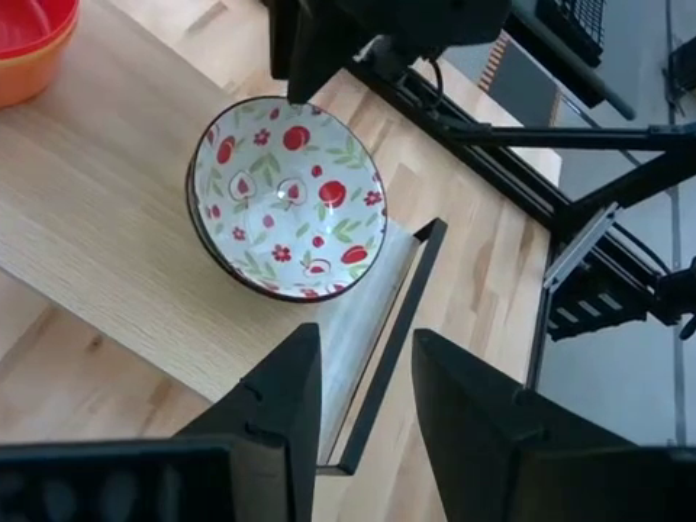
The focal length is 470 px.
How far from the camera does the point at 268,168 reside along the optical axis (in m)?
0.311

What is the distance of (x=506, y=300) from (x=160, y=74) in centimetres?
51.7

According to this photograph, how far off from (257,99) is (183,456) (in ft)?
0.876

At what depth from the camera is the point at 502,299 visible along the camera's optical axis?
0.654 metres

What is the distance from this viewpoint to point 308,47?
230 millimetres

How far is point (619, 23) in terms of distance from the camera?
1.197 meters

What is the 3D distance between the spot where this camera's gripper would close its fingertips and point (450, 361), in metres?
0.026

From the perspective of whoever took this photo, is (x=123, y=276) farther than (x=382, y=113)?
No

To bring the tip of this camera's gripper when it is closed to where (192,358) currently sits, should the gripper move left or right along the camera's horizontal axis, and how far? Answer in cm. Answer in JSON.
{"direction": "left", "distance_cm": 9.7}

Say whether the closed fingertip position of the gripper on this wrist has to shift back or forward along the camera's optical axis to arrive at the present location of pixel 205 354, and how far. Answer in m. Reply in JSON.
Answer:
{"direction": "forward", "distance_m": 0.164}

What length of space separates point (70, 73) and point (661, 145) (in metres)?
0.699

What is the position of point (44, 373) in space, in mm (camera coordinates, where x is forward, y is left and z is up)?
(360, 241, -89)

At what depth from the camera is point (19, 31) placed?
27.8 centimetres

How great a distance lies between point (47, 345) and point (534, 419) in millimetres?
411

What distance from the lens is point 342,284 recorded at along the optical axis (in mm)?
274

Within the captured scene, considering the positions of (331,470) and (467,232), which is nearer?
(331,470)

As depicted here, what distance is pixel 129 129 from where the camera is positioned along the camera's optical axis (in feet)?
0.998

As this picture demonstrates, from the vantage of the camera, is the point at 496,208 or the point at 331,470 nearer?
the point at 331,470

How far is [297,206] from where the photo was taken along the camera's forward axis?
323 millimetres

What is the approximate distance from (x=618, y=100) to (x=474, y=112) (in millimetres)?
506

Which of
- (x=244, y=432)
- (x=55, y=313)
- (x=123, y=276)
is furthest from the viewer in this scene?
(x=55, y=313)

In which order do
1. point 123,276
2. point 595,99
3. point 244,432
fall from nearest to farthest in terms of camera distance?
point 244,432 < point 123,276 < point 595,99

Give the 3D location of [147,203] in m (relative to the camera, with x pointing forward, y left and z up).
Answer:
(0.291, 0.127, 0.036)

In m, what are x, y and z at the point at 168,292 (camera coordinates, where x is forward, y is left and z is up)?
(0.276, 0.107, -0.019)

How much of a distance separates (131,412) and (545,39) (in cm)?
108.2

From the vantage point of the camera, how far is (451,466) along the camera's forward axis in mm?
81

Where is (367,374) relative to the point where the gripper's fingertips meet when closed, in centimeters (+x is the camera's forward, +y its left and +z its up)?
(21.4, -0.7, -5.8)
